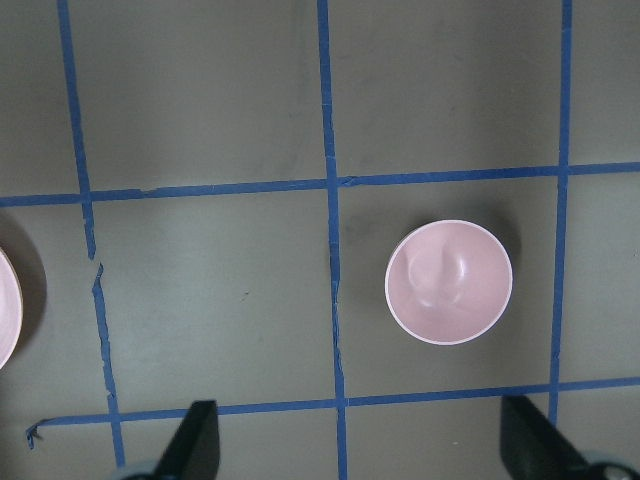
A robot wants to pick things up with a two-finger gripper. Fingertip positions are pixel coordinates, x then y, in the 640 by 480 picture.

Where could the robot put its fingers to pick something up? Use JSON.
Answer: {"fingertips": [[394, 329], [424, 294]]}

